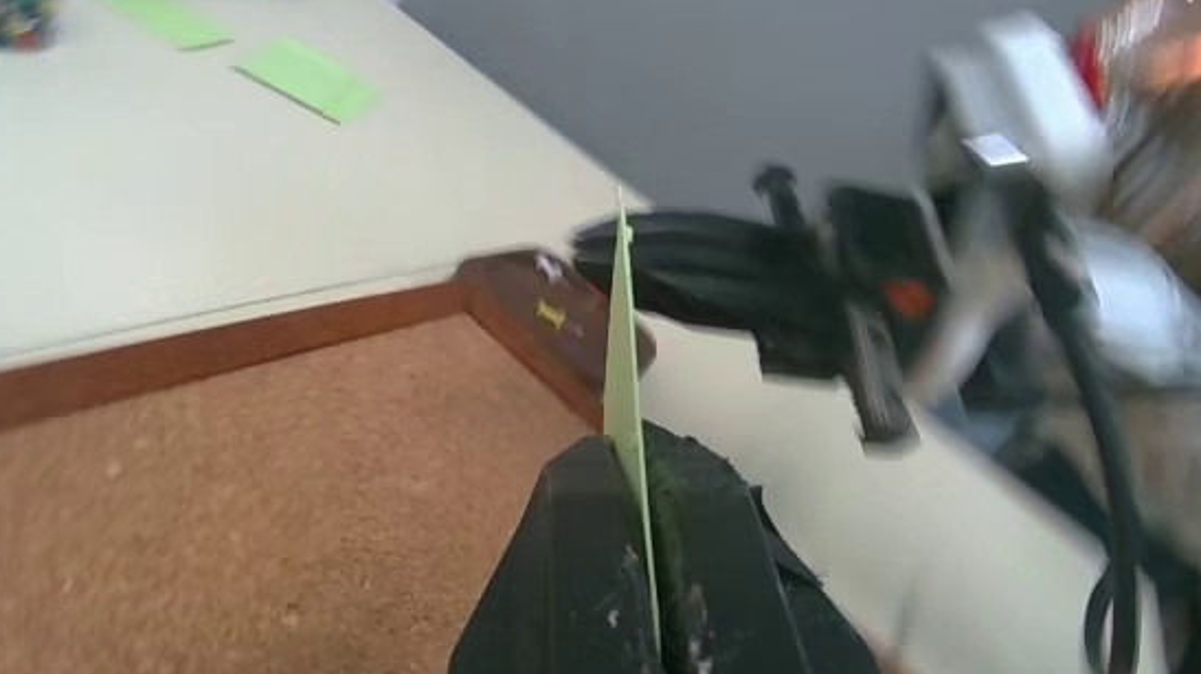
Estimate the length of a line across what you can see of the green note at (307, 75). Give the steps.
Physical size: about 6.8 cm
Edge pixels: (262, 52), (367, 107)
Apparent size = sqrt((367 - 262)^2 + (107 - 52)^2) = 119 px
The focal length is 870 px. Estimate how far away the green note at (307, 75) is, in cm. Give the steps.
Distance from the camera = focal length * physical size / apparent size = 870 * 6.8 / 119 = 49.7 cm
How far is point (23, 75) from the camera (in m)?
0.351
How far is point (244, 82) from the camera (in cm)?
46.2
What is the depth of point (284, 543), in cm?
22.1
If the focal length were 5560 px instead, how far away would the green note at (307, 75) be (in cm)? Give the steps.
Distance from the camera = focal length * physical size / apparent size = 5560 * 6.8 / 119 = 317.7 cm
